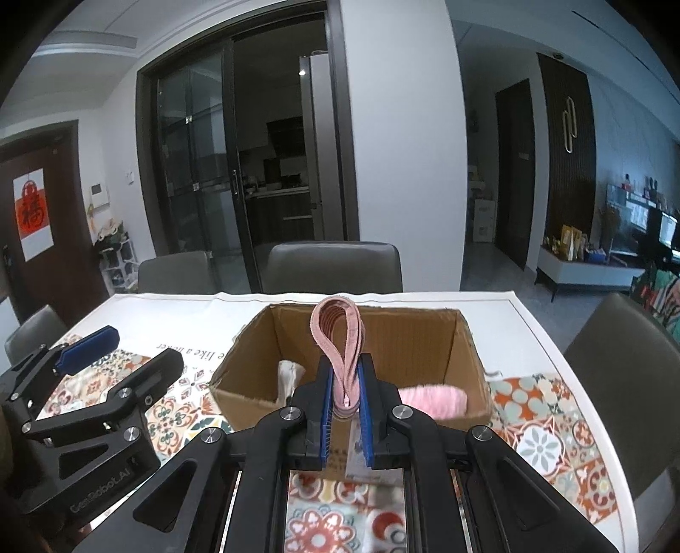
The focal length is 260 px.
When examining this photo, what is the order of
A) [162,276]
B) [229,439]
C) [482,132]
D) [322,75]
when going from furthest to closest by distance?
1. [482,132]
2. [322,75]
3. [162,276]
4. [229,439]

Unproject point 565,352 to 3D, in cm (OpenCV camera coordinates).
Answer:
(144.5, 38.4, 122.8)

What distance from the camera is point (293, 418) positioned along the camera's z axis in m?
0.07

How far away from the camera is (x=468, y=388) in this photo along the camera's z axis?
0.21 meters

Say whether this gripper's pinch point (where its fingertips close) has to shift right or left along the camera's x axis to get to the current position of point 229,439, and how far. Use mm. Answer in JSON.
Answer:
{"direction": "left", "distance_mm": 37}

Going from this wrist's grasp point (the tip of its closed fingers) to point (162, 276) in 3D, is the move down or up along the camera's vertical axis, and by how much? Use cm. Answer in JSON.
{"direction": "up", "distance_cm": 9.4}

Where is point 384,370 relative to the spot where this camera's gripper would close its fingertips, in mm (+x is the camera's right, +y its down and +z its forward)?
(51, 63, 196)

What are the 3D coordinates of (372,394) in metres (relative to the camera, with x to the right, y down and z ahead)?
(0.010, 0.037, 0.090)

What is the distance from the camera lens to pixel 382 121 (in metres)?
1.09

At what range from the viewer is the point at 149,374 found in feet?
0.32

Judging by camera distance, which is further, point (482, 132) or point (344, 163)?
point (482, 132)

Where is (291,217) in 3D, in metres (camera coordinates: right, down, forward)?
(-0.687, -0.985, 3.278)

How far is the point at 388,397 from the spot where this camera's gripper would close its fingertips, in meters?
0.04

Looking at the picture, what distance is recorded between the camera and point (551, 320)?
1.54m

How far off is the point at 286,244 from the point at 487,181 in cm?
336.6

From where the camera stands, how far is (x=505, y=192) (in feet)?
8.57

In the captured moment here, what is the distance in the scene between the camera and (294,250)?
69.0cm

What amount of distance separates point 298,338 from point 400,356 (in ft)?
0.43

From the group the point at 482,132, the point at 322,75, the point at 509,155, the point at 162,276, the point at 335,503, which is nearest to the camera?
the point at 335,503

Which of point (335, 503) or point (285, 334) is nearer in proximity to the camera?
point (335, 503)

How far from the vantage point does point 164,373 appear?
0.11 meters

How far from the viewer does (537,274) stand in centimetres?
202.2

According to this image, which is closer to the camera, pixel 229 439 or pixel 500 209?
pixel 229 439

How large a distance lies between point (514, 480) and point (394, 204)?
1.36 meters

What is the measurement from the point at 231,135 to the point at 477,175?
3.25 metres

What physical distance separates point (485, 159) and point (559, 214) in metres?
1.55

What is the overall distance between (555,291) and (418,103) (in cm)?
187.0
